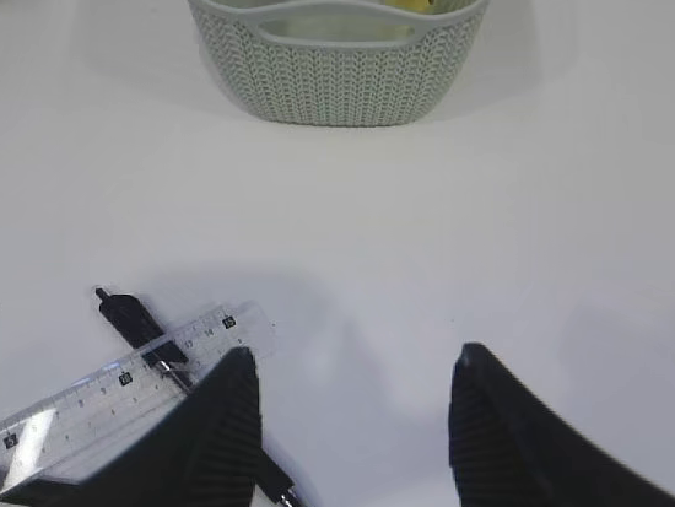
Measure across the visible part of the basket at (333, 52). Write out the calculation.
Actual size ≈ 13.1 cm
Edges: (205, 46), (470, 46)
Apparent size = 470 − 205 = 265 px
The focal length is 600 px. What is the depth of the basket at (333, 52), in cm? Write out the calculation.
Distance = focal length × actual size / apparent size = 600 × 13.1 / 265 = 29.7 cm
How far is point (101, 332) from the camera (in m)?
0.286
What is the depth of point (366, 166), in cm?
33.7
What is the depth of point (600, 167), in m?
0.341
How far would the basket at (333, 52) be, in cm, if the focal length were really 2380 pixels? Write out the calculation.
Distance = focal length × actual size / apparent size = 2380 × 13.1 / 265 = 117.7 cm
